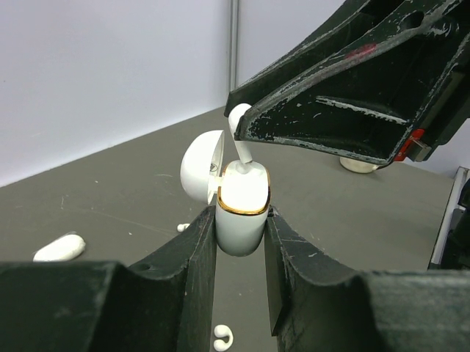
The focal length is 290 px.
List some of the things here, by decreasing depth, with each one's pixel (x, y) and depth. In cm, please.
small white plastic part: [69, 246]; 41.6 cm
small white plastic part: [244, 152]; 13.8 cm
white round object: [201, 163]; 12.2 cm
white round object: [242, 204]; 11.7 cm

